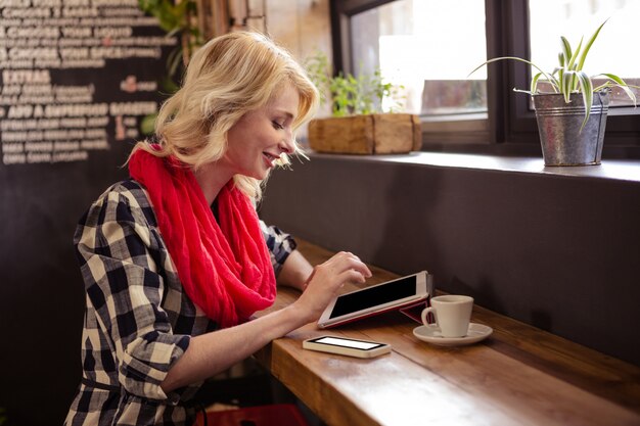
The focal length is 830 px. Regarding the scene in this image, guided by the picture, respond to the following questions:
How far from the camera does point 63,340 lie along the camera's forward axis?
3.64m

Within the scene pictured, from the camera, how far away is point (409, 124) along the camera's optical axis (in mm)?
2576

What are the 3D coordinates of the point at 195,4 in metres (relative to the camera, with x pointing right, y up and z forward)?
(-0.55, 0.93, 3.69)

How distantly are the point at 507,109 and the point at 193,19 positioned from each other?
6.08ft

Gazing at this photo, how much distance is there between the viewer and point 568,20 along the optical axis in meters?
2.13

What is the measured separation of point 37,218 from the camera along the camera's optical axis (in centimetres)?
353

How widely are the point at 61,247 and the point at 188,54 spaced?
1.00m

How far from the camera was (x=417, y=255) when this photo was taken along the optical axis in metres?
2.07

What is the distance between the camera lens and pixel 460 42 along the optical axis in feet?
8.75

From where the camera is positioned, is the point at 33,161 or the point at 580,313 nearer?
the point at 580,313

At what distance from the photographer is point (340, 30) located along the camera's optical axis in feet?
11.1

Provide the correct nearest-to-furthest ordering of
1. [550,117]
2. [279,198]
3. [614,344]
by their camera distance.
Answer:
[614,344]
[550,117]
[279,198]

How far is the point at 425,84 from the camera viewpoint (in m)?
2.92

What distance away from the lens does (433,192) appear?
1962 mm

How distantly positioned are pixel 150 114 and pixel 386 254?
5.84 ft

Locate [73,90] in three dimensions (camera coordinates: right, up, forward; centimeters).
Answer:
(-105, 52, 353)

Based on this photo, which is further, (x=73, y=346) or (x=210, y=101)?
(x=73, y=346)

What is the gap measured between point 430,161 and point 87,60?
199 cm

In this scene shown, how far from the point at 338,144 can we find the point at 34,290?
5.35 feet

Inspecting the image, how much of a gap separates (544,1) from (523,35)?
0.35 ft

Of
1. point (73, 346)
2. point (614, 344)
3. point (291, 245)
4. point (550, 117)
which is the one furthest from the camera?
point (73, 346)

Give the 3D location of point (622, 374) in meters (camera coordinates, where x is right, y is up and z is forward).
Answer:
(0.48, -0.26, 1.33)

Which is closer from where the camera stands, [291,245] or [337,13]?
[291,245]
